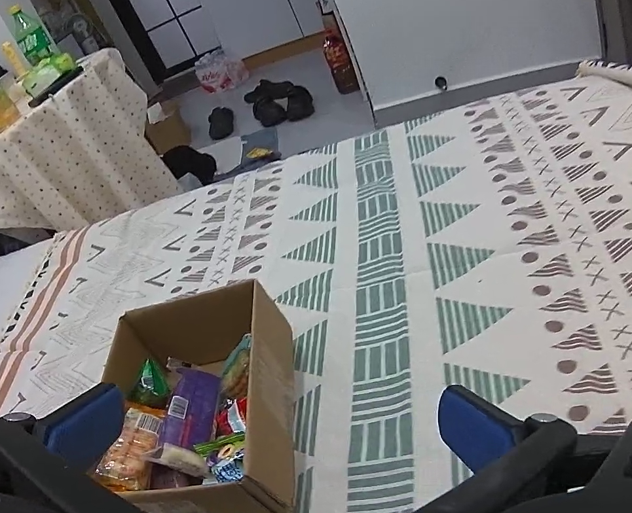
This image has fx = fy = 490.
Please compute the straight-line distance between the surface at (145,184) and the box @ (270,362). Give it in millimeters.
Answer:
878mm or so.
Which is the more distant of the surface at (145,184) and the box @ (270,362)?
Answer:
The surface at (145,184) is further away.
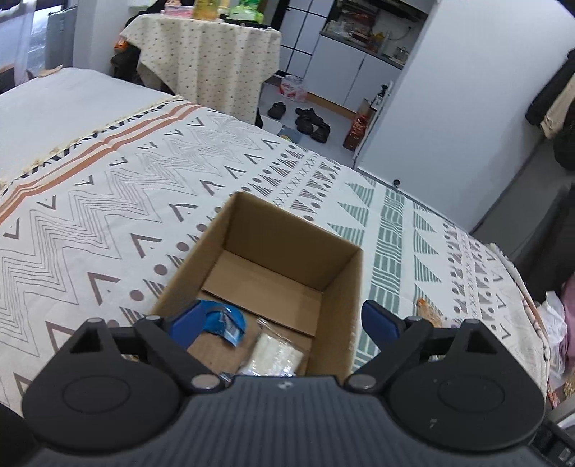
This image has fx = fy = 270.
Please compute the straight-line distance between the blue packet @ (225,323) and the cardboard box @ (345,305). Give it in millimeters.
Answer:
120mm or so.
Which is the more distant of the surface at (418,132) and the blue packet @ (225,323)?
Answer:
The surface at (418,132) is further away.
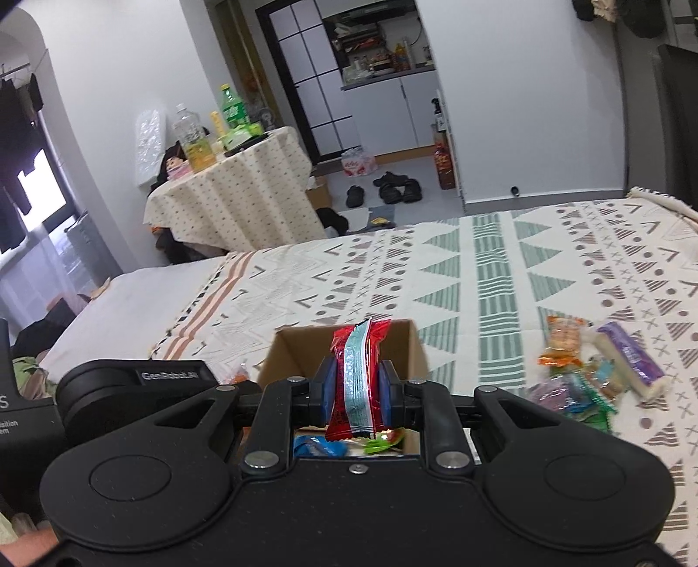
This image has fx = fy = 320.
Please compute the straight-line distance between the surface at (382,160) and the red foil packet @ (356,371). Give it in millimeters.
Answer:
2836mm or so.
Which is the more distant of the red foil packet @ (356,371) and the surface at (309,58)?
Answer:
The surface at (309,58) is further away.
